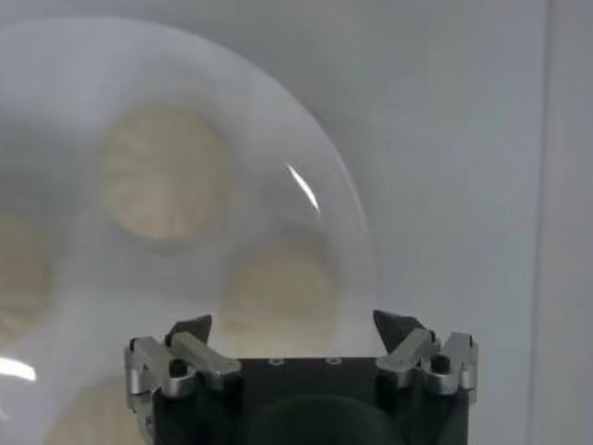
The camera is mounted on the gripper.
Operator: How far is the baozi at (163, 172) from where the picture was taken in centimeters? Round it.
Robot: 25 cm
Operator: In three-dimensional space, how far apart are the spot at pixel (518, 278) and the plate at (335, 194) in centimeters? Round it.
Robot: 22 cm
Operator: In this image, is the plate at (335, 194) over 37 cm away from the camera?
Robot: no
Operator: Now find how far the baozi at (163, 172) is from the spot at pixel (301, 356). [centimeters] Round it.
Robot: 16 cm
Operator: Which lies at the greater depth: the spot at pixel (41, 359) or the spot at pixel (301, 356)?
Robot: the spot at pixel (301, 356)
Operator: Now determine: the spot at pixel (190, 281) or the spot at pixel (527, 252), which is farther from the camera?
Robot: the spot at pixel (527, 252)
